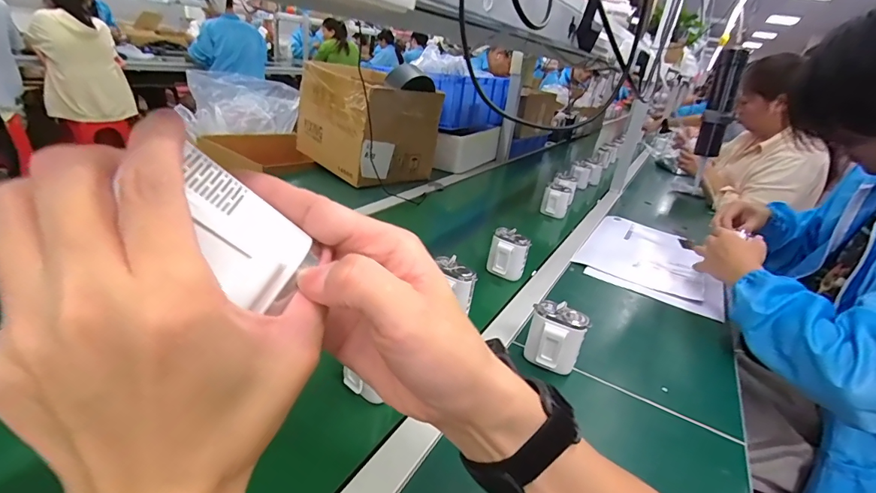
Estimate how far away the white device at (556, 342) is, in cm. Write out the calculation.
Opposite edges: (566, 302), (540, 367)
Physical size ≈ 9.2 cm
Apparent size = √((566 - 540)² + (367 - 302)²) = 70 px
Focal length ≈ 420 px
Distance = focal length · physical size / apparent size = 420 · 9.2 / 70 = 55.2 cm
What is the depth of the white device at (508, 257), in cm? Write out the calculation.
Opposite edges: (515, 228), (500, 277)
Physical size ≈ 9.6 cm
Apparent size = √((515 - 500)² + (277 - 228)²) = 51 px
Distance = focal length · physical size / apparent size = 420 · 9.6 / 51 = 79.1 cm
